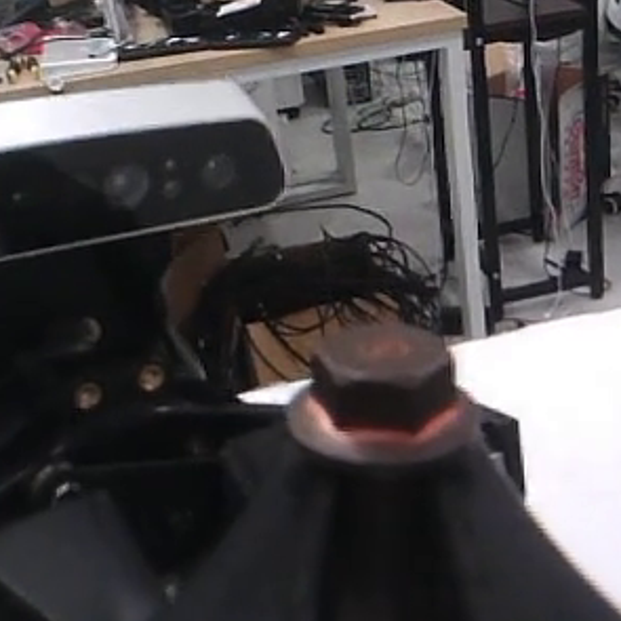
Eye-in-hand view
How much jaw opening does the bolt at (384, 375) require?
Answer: Maybe 0.015 m.
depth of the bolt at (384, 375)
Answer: 0.105 m from the camera.
